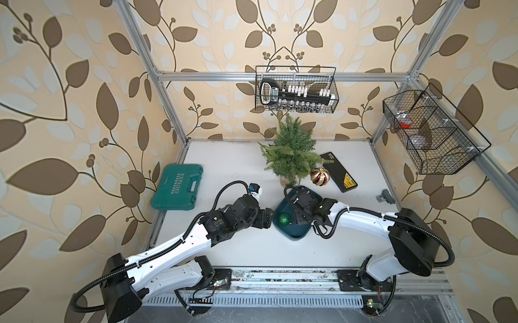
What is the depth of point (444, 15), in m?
0.745
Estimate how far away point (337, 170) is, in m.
1.073
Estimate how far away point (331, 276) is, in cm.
77.2
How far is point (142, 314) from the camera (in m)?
0.695
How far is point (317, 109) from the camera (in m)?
0.900
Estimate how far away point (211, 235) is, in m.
0.505
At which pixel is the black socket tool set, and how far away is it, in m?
(272, 92), 0.860 m
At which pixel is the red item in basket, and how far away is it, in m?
(403, 125), 0.832 m
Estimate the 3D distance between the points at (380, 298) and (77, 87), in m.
1.197
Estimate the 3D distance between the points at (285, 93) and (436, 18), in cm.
64.4
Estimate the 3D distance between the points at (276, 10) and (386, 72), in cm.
57.8
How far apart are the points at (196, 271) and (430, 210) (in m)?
0.957
